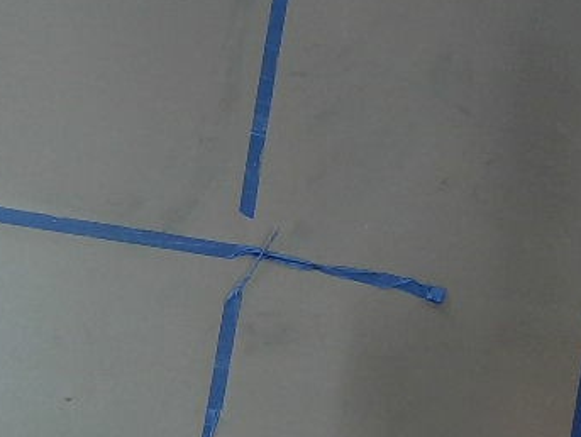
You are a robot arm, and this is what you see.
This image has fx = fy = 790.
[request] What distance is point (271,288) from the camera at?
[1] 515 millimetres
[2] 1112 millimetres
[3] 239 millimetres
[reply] [1]
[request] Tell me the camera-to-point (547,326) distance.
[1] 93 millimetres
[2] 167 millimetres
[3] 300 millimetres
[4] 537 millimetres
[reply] [4]
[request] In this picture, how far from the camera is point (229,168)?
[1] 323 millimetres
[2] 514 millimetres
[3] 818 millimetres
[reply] [2]
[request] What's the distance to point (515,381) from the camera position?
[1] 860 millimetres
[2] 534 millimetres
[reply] [2]
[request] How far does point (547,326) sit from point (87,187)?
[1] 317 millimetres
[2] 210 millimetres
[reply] [1]
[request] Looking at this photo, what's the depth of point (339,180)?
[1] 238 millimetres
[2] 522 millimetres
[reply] [2]
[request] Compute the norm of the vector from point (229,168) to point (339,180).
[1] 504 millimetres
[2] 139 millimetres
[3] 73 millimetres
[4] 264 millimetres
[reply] [3]
